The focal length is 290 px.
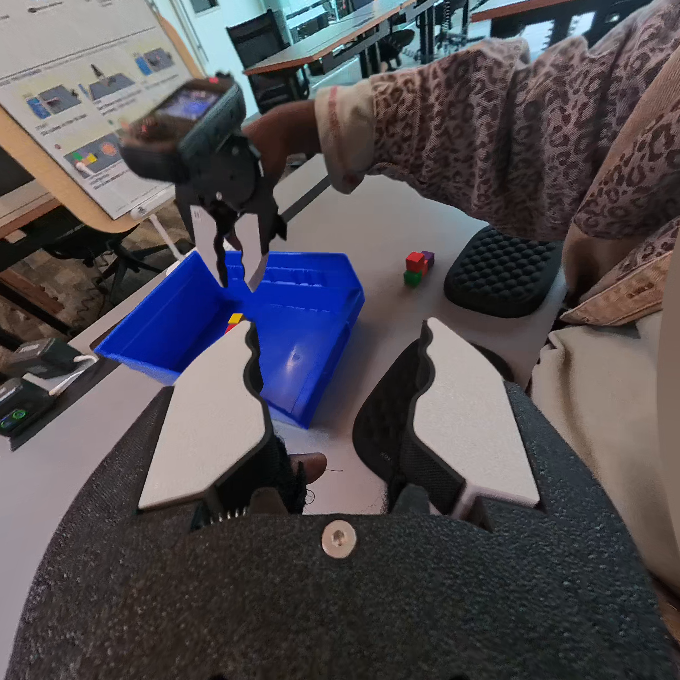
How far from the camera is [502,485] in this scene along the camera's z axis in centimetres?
6.1

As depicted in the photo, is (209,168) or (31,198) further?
(31,198)

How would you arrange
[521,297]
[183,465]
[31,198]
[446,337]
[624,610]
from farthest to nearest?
[31,198]
[521,297]
[446,337]
[183,465]
[624,610]

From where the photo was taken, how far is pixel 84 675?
3.7cm

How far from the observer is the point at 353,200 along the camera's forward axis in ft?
2.187

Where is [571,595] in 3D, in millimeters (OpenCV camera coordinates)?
(37, 41, 46)

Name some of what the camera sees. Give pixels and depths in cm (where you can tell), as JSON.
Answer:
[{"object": "yellow cube", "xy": [236, 317]}, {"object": "blue bin", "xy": [323, 382], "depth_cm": 33.1}, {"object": "grey bench", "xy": [386, 226], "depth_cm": 56.7}]

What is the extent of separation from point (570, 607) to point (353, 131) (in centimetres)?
34.3

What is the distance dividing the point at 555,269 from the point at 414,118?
0.850 feet

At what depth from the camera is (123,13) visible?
45.0 cm

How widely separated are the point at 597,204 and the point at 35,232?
1.981 m

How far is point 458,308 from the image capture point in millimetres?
398

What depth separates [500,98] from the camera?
0.845ft

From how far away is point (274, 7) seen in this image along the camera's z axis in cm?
425.2

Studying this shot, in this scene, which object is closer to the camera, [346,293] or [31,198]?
[346,293]

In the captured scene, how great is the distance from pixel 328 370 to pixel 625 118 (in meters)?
0.344

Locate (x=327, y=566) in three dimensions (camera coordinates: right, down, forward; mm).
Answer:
(-2, 37, 47)

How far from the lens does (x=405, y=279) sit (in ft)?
1.465
